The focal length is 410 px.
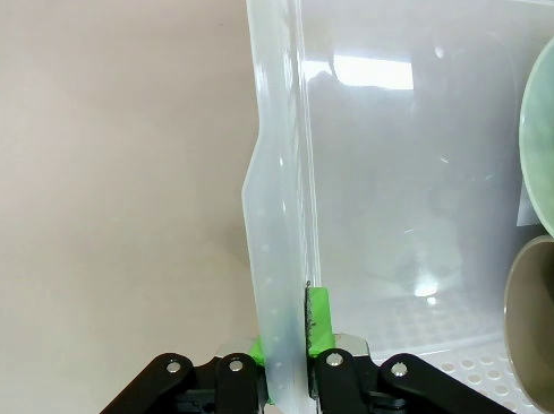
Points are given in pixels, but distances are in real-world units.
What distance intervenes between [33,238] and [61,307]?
0.05 metres

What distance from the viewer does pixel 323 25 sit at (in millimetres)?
177

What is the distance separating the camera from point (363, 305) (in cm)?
22.8

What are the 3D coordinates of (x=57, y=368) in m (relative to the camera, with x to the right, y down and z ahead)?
(-0.177, 0.130, 0.280)

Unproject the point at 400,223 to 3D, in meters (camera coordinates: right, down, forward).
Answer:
(0.065, 0.009, 0.210)

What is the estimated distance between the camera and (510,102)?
18.6cm

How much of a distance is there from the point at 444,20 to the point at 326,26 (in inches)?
2.30

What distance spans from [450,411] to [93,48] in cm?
22.2

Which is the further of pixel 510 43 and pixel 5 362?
pixel 5 362

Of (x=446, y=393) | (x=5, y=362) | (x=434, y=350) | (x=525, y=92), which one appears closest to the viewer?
(x=446, y=393)

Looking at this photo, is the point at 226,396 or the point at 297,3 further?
the point at 297,3

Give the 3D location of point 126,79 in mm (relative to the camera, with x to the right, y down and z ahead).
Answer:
(-79, -66, 197)

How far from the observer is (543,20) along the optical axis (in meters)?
0.17

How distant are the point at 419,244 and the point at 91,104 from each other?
0.20 meters

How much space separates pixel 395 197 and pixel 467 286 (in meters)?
0.07

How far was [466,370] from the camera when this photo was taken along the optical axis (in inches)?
8.82

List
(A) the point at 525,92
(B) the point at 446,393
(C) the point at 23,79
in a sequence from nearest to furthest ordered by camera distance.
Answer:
(B) the point at 446,393
(A) the point at 525,92
(C) the point at 23,79

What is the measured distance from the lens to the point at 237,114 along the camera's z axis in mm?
197

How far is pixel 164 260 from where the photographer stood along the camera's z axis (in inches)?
9.09

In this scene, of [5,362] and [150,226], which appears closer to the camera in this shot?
[150,226]

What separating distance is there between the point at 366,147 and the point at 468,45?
0.07 metres

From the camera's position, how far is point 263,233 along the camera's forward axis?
11.2 centimetres

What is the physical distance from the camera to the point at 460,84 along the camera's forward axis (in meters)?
0.18
